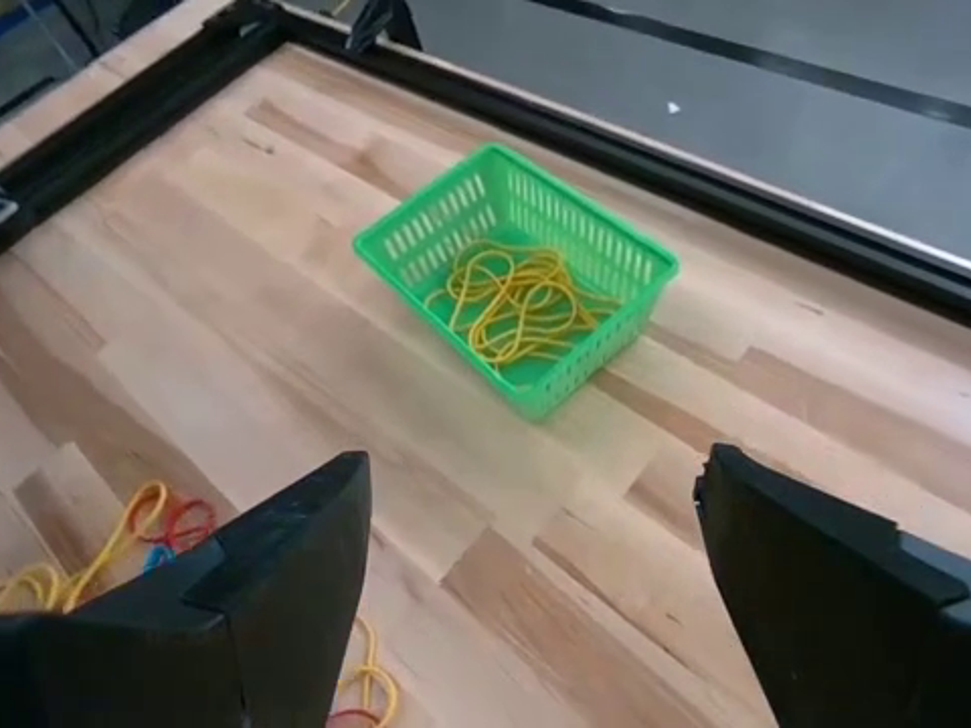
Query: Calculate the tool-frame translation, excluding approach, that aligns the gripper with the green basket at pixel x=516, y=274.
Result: 1.2 centimetres to the right, 3.3 centimetres down
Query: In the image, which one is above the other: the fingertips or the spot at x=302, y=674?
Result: The fingertips
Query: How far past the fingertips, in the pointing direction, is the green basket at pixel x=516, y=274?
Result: Approximately 30.1 centimetres
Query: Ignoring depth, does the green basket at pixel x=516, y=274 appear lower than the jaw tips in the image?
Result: No
